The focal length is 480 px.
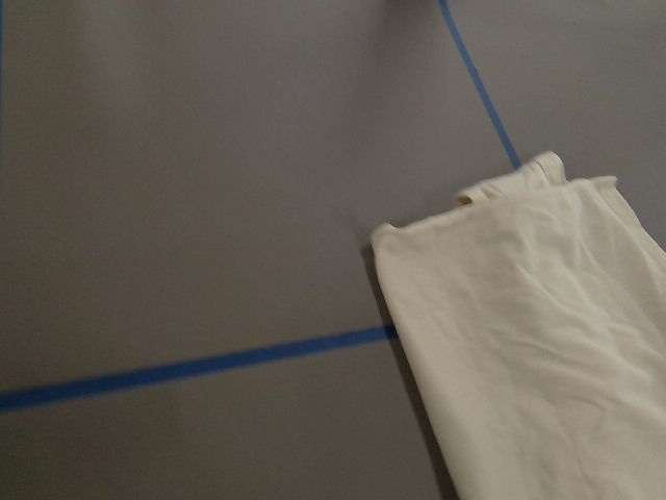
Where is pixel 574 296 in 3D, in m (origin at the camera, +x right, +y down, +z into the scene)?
(0.185, 0.033, 0.372)

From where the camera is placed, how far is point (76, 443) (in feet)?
0.833

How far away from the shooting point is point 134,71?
38.1 centimetres

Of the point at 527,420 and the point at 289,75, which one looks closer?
the point at 527,420

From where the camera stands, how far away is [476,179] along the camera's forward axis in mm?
406

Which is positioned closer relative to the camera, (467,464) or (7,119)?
(467,464)

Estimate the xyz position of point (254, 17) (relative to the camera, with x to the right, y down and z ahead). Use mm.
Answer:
(-72, -215, 442)

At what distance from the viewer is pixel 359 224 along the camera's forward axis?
1.176 ft

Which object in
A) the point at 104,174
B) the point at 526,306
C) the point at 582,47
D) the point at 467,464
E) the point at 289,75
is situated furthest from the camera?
the point at 582,47

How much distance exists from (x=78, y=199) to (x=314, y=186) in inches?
6.36

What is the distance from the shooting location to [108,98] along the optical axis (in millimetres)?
362

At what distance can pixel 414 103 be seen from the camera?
433mm

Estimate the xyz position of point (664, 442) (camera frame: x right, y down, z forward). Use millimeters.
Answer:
(228, 130, 331)

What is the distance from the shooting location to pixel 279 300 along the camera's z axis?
0.316 m

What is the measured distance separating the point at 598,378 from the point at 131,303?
0.320 meters

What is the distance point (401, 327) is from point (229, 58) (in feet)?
0.875

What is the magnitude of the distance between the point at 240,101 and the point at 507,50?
0.291 meters

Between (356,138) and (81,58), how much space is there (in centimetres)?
22.3

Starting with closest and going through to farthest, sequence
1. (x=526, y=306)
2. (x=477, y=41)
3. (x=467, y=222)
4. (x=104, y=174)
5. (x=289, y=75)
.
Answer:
(x=104, y=174), (x=526, y=306), (x=467, y=222), (x=289, y=75), (x=477, y=41)

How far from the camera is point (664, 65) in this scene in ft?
1.818

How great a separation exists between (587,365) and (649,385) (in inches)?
2.08

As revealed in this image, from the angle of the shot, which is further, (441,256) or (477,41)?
(477,41)

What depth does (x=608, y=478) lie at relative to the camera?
302 mm
